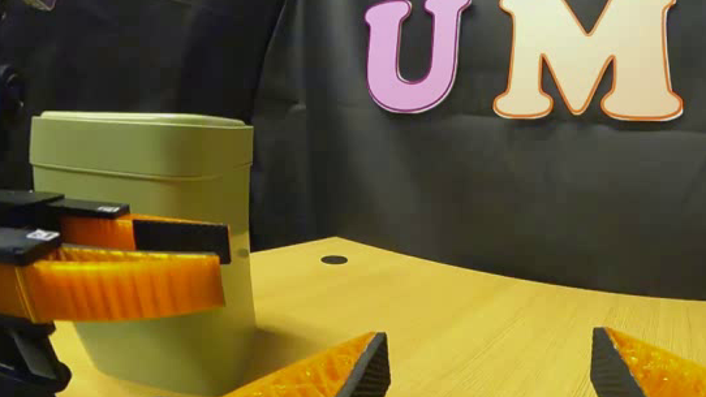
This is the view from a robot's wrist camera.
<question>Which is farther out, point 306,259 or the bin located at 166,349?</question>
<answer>point 306,259</answer>
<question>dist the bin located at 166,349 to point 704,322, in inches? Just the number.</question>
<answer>25.8</answer>
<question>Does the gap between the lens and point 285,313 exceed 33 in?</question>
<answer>no</answer>
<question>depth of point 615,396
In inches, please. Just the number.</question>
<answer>3.9</answer>
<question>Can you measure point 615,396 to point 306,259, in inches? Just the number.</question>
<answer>30.1</answer>
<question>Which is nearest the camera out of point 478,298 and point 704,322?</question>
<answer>point 704,322</answer>
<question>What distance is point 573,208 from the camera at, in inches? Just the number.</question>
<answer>26.1</answer>
